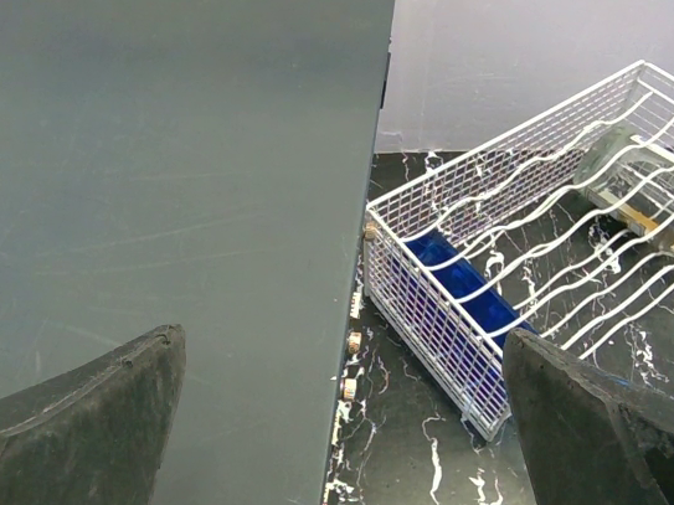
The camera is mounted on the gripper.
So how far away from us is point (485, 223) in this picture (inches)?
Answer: Around 24.7 in.
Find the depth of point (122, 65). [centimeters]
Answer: Approximately 33.2 cm.
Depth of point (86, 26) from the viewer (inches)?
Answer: Roughly 13.9 in from the viewpoint.
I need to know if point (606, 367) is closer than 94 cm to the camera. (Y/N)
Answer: Y.
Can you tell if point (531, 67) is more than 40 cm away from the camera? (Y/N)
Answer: Y.
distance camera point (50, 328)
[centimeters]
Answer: Roughly 22.6 cm from the viewpoint.
